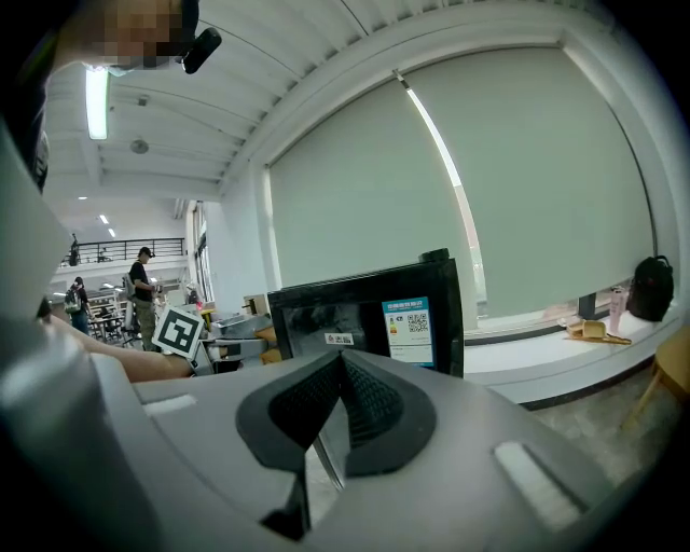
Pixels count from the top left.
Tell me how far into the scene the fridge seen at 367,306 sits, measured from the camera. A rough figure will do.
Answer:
25 cm
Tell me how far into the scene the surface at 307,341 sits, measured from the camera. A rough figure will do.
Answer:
32 cm
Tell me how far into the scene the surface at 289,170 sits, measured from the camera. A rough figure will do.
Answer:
155 cm
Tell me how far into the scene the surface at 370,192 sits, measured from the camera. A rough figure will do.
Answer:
112 cm
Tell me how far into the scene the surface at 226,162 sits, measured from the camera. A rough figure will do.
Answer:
175 cm
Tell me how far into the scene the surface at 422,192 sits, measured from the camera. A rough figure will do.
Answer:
94 cm
